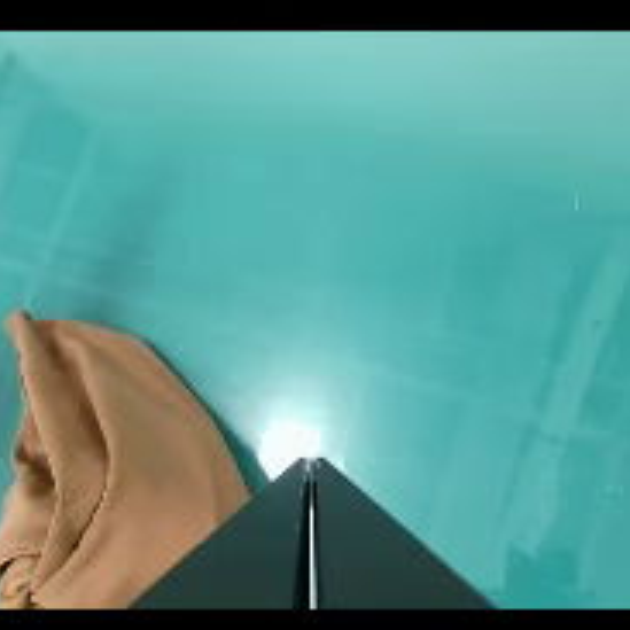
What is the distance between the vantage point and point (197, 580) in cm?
10.9

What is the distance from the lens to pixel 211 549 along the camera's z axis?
0.386 ft

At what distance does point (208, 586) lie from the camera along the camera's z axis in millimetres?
105

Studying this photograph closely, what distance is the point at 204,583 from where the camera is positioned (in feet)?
0.35

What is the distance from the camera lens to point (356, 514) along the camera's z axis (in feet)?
0.45

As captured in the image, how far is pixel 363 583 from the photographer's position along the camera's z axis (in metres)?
0.11
